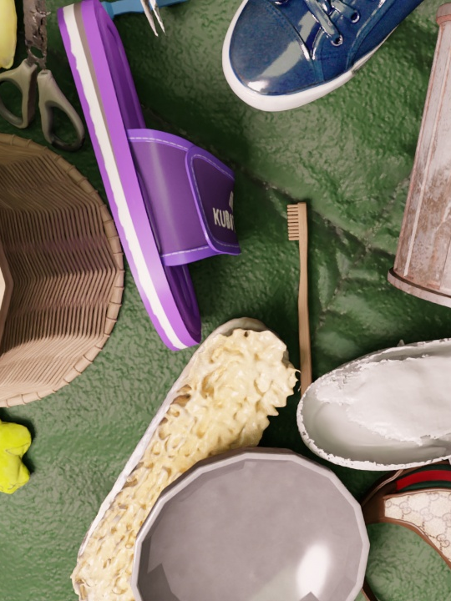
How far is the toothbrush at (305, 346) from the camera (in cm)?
62.3
